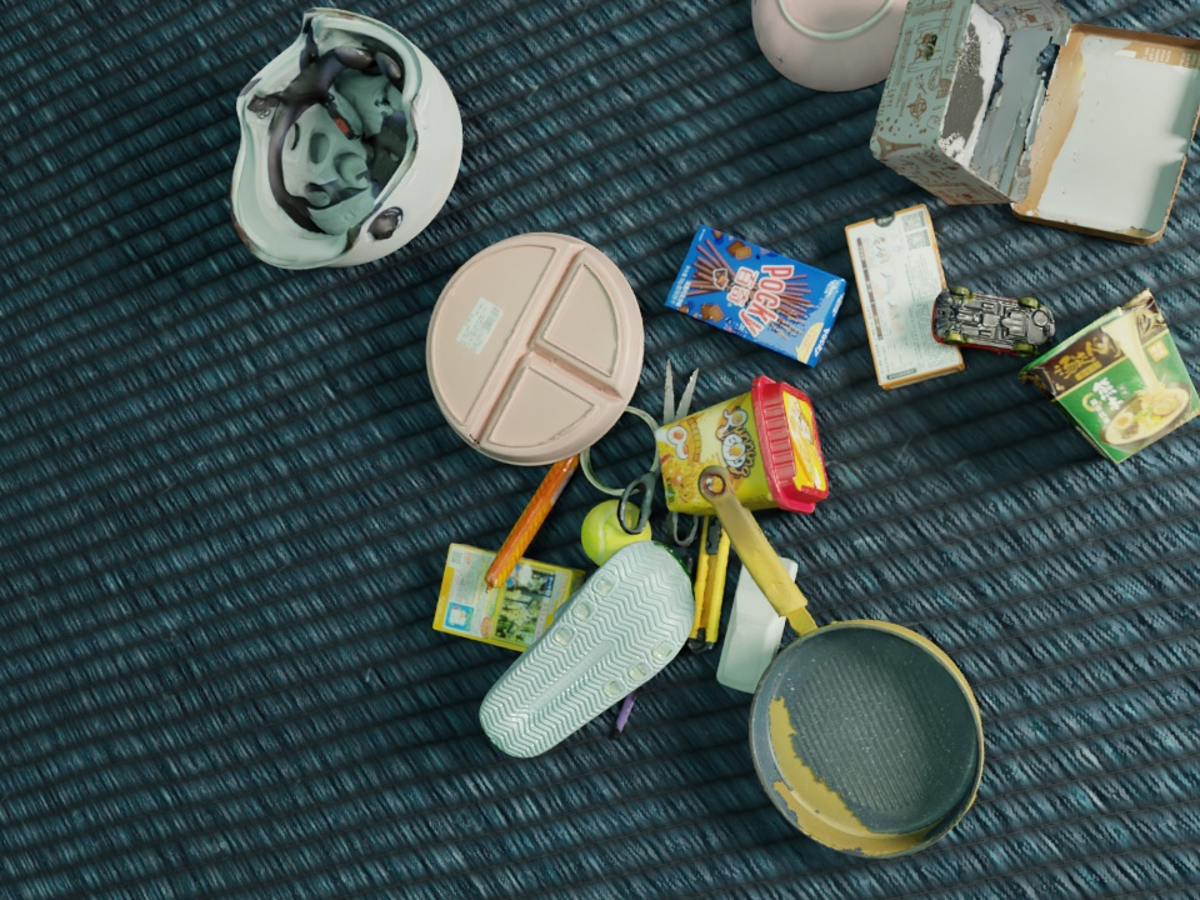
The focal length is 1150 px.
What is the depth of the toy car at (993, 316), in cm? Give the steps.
Edge pixels: (932, 312), (1055, 331)
Actual size parallel to the image plane ≈ 10.6 cm
Size in the image = √((1055 - 932)² + (331 - 312)²) = 124 px
Distance = focal length × actual size / size in the image = 1150 × 10.6 / 124 = 98.3 cm
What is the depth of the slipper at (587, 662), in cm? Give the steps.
Edge pixels: (499, 750), (682, 567)
Actual size parallel to the image plane ≈ 23.6 cm
Size in the image = √((682 - 499)² + (750 - 567)²) = 259 px
Distance = focal length × actual size / size in the image = 1150 × 23.6 / 259 = 104.8 cm
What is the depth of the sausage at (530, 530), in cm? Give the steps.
Edge pixels: (570, 457), (488, 587)
Actual size parallel to the image plane ≈ 14.8 cm
Size in the image = √((570 - 488)² + (587 - 457)²) = 154 px
Distance = focal length × actual size / size in the image = 1150 × 14.8 / 154 = 110.5 cm
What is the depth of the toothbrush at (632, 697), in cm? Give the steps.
Edge pixels: (676, 554), (620, 737)
Actual size parallel to the image plane ≈ 17.8 cm
Size in the image = √((676 - 620)² + (737 - 554)²) = 191 px
Distance = focal length × actual size / size in the image = 1150 × 17.8 / 191 = 107.2 cm
